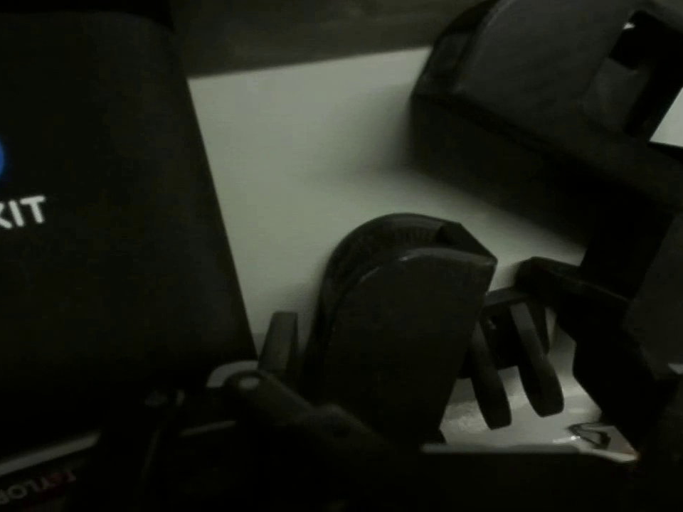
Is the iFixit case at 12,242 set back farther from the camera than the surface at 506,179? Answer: nope
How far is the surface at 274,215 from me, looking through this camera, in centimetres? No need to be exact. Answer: 19 cm
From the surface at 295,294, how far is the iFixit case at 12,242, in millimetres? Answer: 92 mm
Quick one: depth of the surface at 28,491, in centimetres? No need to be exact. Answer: 18 cm
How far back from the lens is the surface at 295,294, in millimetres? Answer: 197 mm
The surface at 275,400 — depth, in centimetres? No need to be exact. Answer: 11 cm
